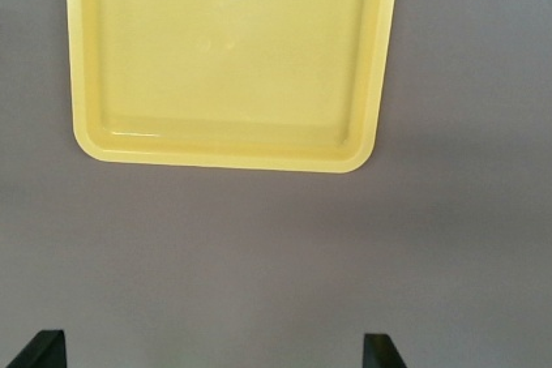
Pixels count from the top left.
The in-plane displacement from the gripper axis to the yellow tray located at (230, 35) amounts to 1.1 centimeters left and 15.2 centimeters up.
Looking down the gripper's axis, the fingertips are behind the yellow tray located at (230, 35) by 40.8 centimeters.
